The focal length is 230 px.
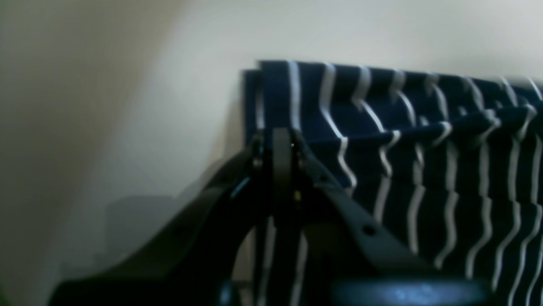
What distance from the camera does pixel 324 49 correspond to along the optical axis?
16.8 cm

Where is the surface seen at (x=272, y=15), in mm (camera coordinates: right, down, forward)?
(-3, -102, 168)

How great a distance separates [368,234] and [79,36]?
0.744 feet

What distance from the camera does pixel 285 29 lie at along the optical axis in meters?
0.17

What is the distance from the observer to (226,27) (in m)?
0.17

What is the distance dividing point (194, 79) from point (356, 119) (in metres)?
0.12

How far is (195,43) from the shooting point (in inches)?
6.62

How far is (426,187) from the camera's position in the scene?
0.16 metres

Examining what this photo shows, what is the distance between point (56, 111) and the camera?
16.6cm

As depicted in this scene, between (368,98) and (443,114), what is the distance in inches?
2.19

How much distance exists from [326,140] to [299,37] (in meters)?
0.08

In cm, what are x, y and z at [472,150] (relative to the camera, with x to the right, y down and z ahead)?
(14.0, -0.4, 16.3)

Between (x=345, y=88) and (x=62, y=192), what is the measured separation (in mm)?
215

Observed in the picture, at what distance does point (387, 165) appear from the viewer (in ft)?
0.51

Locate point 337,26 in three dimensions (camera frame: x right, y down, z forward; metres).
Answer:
(0.045, -0.094, 0.168)

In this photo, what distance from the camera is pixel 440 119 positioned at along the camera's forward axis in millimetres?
160

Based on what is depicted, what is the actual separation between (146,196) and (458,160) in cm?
22.6

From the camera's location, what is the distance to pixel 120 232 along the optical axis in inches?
6.61
